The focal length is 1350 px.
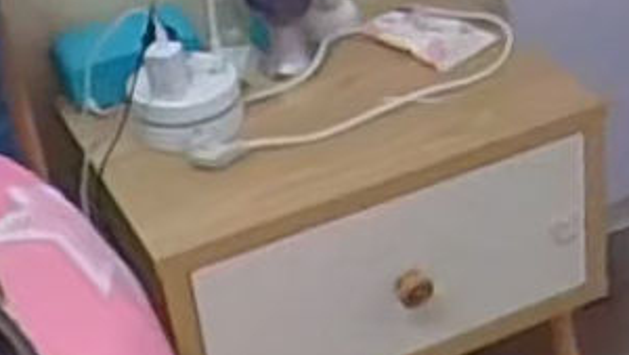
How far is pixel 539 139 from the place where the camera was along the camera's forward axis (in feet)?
4.27

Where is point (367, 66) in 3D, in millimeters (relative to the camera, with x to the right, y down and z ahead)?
(56, -116, 1403)

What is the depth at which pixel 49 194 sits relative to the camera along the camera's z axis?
3.550 feet

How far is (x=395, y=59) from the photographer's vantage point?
1.40 metres

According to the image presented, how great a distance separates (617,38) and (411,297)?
563 mm

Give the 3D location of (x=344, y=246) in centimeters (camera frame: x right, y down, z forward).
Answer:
(3.0, 6.8, 133.0)

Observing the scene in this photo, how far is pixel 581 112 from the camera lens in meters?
1.31

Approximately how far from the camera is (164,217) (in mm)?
1272

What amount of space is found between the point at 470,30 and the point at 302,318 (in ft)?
1.18

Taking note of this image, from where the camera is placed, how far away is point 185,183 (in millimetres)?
1298

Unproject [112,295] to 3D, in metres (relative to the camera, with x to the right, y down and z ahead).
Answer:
(-0.145, 0.084, 0.987)

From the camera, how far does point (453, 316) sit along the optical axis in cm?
134.5

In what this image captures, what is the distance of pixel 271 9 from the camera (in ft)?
4.53

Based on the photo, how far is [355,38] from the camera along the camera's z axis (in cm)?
143.9

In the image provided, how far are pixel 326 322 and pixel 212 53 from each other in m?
0.29
